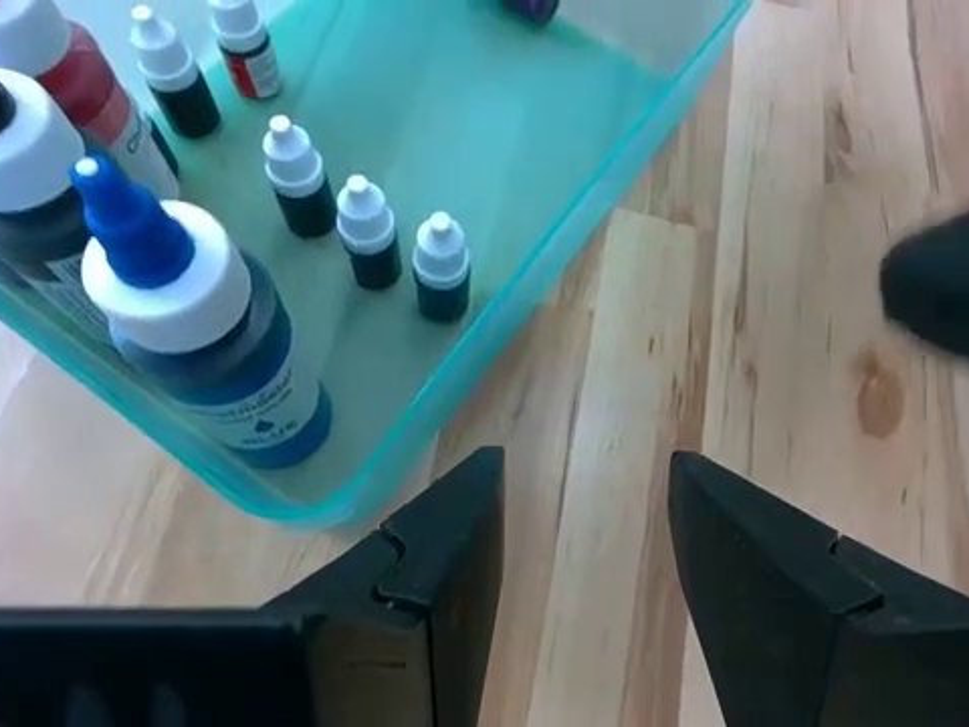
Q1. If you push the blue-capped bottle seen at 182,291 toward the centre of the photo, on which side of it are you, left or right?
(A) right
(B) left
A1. B

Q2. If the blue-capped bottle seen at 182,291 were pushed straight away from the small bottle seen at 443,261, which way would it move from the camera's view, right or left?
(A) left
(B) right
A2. A

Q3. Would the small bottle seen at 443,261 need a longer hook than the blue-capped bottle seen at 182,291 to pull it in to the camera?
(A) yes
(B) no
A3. A

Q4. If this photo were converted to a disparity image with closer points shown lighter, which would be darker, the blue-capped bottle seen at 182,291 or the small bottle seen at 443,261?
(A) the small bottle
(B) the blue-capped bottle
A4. A

